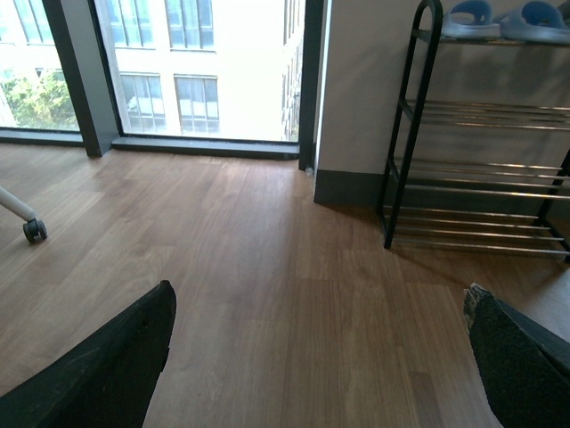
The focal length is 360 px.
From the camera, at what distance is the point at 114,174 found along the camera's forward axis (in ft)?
4.284

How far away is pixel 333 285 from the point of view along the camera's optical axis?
0.820 meters

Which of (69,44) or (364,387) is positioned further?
(69,44)

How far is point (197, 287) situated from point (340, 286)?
327 millimetres

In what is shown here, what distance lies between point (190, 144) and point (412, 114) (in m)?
1.023

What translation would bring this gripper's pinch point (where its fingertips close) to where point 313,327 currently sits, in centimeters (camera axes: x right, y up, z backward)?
(5.1, -19.8, -61.6)

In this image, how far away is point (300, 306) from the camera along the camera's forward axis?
765 mm

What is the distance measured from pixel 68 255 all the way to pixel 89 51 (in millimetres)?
900

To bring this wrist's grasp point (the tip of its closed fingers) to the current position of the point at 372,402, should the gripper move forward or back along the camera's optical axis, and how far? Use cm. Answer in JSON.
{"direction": "forward", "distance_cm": 48.8}

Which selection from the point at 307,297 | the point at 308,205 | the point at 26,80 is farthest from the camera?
the point at 26,80

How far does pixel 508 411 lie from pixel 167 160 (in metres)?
1.469

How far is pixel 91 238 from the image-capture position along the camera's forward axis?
0.955 m

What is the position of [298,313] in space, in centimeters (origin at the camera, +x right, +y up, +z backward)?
(3.0, -19.8, -74.8)

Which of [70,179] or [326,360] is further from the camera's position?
[70,179]

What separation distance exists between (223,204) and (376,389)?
28.06 inches

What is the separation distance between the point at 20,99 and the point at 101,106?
1.610 feet

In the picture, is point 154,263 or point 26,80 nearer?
point 154,263

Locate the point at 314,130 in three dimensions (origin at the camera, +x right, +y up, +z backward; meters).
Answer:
(0.114, 0.333, -1.344)

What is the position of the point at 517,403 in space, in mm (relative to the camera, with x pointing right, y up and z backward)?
(51, -40, -77)

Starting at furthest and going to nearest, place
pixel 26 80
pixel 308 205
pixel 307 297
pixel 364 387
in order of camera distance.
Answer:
pixel 26 80
pixel 308 205
pixel 307 297
pixel 364 387

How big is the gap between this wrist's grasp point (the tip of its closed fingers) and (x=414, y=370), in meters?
0.634

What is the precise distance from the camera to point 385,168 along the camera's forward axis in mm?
1109

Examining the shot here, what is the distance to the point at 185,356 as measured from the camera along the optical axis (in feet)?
2.160

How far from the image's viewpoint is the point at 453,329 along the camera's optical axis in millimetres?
718

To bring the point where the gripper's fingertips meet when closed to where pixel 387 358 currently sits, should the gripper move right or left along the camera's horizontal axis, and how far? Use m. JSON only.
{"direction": "right", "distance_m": 0.183}

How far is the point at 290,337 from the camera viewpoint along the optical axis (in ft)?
2.284

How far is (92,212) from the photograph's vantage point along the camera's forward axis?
107.3 cm
